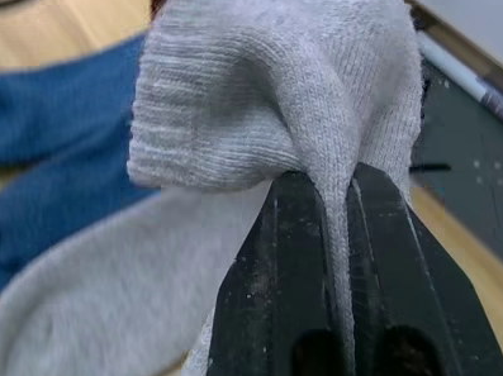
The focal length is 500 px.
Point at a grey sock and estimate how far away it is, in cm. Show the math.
Position in the image: (109, 309)
Opposite edges: (85, 230), (169, 365)
Apparent span = sqrt((169 - 85)^2 + (365 - 230)^2) = 159 px
Actual span: about 8.1 cm
Depth = focal length * actual span / apparent span = 500 * 8.1 / 159 = 25.5 cm
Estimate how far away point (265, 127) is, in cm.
9.8
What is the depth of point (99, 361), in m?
0.229
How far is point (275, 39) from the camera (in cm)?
9.4
